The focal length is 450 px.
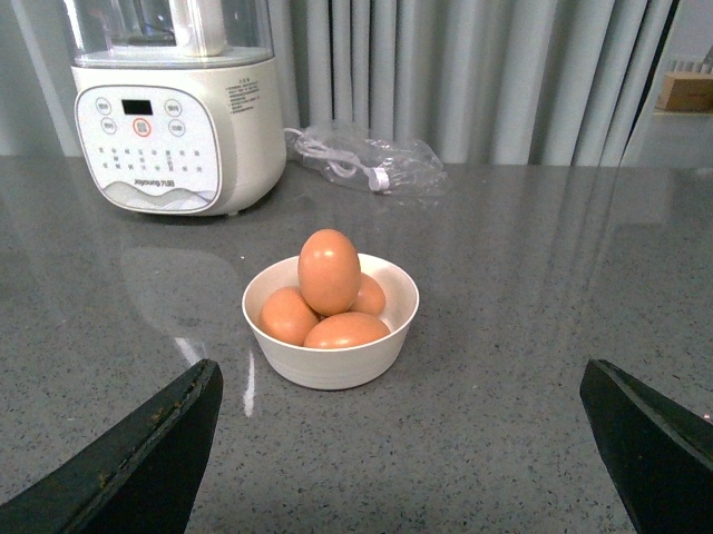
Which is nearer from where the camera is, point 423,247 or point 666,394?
point 666,394

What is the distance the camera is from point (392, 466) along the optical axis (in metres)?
0.243

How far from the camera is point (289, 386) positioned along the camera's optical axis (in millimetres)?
294

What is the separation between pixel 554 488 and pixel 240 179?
16.11 inches

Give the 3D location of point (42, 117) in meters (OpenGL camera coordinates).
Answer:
(-0.538, 0.266, -0.751)

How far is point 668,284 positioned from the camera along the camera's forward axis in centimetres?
40.4

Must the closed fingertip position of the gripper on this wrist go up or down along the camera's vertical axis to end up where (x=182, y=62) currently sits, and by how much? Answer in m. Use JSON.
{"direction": "up", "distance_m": 0.224}

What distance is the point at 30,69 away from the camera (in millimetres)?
710

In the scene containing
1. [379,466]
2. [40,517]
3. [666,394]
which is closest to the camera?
[40,517]

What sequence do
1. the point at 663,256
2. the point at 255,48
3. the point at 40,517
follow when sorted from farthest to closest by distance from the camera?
the point at 255,48 > the point at 663,256 > the point at 40,517

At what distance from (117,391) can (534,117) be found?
673 mm

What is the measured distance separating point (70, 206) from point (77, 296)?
0.238 m

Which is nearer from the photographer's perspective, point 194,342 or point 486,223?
point 194,342

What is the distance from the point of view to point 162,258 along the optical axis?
1.451 feet

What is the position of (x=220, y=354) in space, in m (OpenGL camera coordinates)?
(-0.100, -0.060, -0.322)

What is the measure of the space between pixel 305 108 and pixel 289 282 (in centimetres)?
46.4

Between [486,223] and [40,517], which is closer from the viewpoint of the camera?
[40,517]

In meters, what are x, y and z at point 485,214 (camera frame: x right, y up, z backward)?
(0.157, 0.072, -0.545)

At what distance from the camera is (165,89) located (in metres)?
0.421

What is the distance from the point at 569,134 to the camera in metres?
0.698

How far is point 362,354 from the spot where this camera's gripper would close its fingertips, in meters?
0.166

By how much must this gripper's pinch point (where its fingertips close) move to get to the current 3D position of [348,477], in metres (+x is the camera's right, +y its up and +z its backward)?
(-0.013, -0.088, -0.137)

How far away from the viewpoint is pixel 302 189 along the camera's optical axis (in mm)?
613

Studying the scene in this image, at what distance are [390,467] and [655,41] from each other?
690 mm

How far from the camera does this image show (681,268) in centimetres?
42.8

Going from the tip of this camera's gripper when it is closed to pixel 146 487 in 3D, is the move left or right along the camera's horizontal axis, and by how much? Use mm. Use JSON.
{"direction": "left", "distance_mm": 42}
